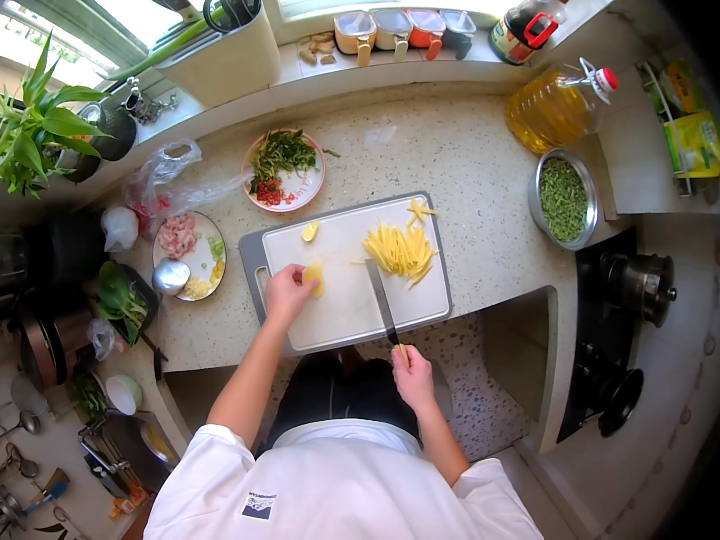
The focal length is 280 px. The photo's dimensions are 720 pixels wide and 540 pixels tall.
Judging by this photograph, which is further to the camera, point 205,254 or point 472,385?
point 472,385

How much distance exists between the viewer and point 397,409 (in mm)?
647

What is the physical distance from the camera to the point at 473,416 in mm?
1522

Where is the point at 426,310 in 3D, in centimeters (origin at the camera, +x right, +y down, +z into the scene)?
(15.2, 9.2, 61.4)

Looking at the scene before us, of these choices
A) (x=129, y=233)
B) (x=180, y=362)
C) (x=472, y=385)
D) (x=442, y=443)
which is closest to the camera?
(x=442, y=443)

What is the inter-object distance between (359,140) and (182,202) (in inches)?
16.05

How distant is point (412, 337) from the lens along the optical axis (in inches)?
56.48

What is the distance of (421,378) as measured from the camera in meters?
0.477

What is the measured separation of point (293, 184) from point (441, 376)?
3.964 feet

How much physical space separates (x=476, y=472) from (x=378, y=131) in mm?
700

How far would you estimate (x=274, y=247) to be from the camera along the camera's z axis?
0.576 meters

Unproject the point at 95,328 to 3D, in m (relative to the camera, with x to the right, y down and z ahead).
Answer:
(-0.665, 0.160, 0.456)

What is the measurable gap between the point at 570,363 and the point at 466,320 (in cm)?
76.0

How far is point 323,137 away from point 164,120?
350mm

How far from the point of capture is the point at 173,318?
1.920 ft

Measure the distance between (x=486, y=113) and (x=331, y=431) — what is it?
2.755 feet

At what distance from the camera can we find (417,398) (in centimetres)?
46.2

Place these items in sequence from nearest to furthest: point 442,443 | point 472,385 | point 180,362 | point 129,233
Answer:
point 442,443, point 129,233, point 180,362, point 472,385

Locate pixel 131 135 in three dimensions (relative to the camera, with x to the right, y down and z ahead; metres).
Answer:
(-0.468, -0.285, 0.382)

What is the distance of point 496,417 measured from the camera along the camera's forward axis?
156.8cm

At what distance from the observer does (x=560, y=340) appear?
2.214ft

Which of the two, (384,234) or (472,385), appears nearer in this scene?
(384,234)

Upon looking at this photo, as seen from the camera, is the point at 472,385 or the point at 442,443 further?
the point at 472,385
